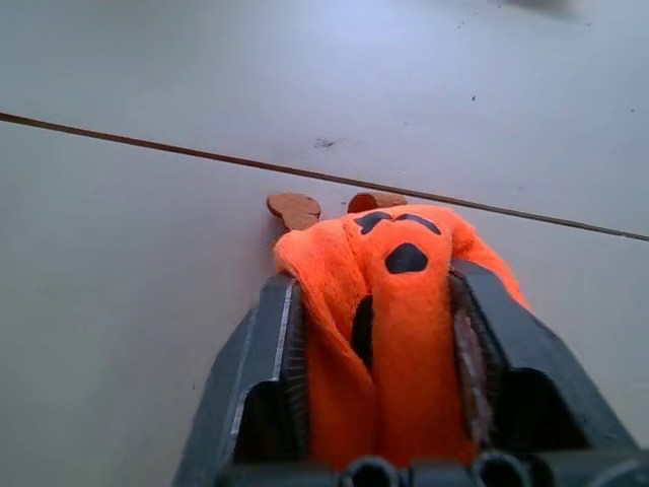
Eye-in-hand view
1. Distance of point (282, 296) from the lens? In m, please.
Maybe 0.08 m.
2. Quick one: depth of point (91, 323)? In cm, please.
Depth: 10 cm.
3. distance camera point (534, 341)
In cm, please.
Roughly 7 cm.
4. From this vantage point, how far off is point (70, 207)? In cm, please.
It's about 12 cm away.
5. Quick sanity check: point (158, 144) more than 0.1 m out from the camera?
yes
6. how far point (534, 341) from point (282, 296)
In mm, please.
Looks like 46 mm.
